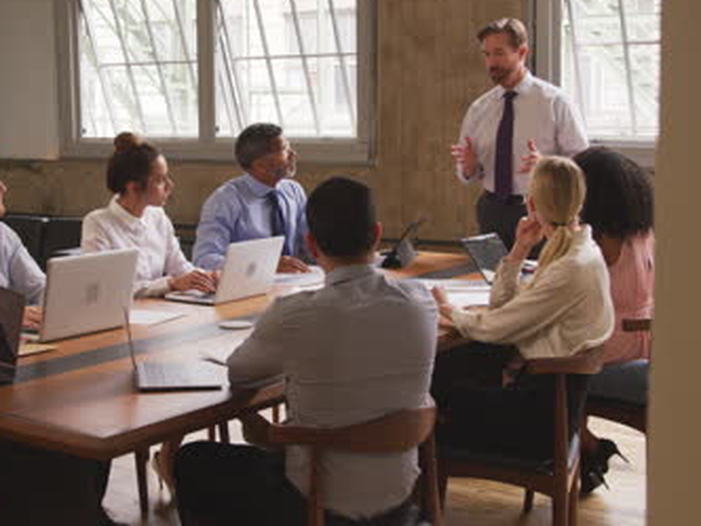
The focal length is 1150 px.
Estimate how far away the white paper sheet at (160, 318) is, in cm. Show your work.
Opposite edges: (129, 312), (183, 314)
Physical size ~ 17.2 cm
Size in the image = sqrt((183 - 129)**2 + (314 - 312)**2) = 54 px
Depth = focal length * physical size / size in the image = 1150 * 17.2 / 54 = 366.3 cm
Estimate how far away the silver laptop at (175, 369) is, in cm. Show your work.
Opposite edges: (124, 324), (224, 387)
Physical size ~ 28.1 cm
Size in the image = sqrt((224 - 124)**2 + (387 - 324)**2) = 118 px
Depth = focal length * physical size / size in the image = 1150 * 28.1 / 118 = 273.9 cm
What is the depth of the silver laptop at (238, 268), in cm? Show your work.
Opposite edges: (165, 295), (277, 270)
Physical size ~ 39.3 cm
Size in the image = sqrt((277 - 165)**2 + (295 - 270)**2) = 115 px
Depth = focal length * physical size / size in the image = 1150 * 39.3 / 115 = 393.0 cm
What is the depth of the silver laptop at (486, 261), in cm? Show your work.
Opposite edges: (463, 238), (491, 282)
Physical size ~ 20.3 cm
Size in the image = sqrt((491 - 463)**2 + (282 - 238)**2) = 52 px
Depth = focal length * physical size / size in the image = 1150 * 20.3 / 52 = 448.9 cm
